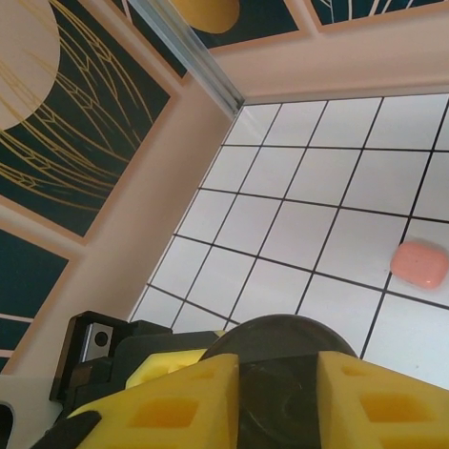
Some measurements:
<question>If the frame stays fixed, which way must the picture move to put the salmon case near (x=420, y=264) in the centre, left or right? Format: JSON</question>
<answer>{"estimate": "left"}</answer>
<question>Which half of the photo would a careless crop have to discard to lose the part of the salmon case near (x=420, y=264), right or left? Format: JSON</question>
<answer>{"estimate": "right"}</answer>
